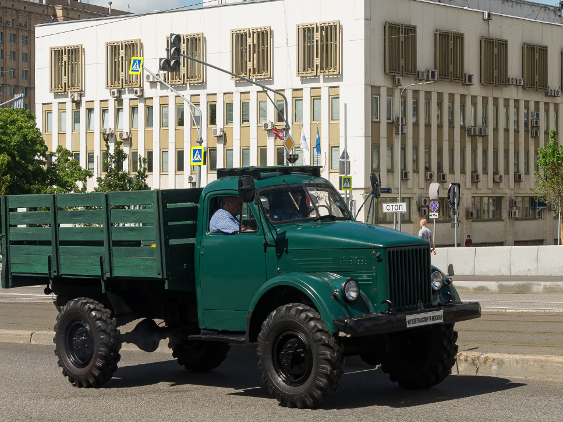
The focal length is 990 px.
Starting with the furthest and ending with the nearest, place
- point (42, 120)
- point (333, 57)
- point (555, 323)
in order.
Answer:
point (42, 120) > point (333, 57) > point (555, 323)

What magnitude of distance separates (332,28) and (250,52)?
6097mm

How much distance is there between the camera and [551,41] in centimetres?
7272

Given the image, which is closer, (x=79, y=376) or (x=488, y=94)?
(x=79, y=376)

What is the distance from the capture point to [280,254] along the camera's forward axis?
31.8 ft

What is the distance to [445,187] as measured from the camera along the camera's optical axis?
6659 centimetres

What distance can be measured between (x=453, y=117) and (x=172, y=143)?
768 inches

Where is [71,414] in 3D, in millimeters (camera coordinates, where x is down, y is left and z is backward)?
(1860, 1924, -9062)

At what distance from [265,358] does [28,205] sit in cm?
387

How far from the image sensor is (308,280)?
360 inches

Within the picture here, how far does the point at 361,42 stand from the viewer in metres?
61.1

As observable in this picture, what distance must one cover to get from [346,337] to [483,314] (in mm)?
9965

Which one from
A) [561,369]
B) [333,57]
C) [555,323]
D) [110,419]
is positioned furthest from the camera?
[333,57]

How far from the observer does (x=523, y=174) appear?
72739 millimetres

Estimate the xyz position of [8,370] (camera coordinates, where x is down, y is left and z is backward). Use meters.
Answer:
(1.92, 3.29, -11.90)

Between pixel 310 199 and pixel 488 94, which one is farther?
pixel 488 94

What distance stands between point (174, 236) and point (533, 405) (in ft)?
13.0

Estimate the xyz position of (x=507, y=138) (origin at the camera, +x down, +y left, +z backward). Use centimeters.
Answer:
(-519, -1628, -7152)

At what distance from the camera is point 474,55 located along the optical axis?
67635 mm

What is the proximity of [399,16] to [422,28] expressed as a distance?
2.00m

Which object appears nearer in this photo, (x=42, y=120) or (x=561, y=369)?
(x=561, y=369)

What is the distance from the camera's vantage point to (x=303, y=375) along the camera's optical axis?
30.2 feet

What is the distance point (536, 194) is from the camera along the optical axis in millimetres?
72508
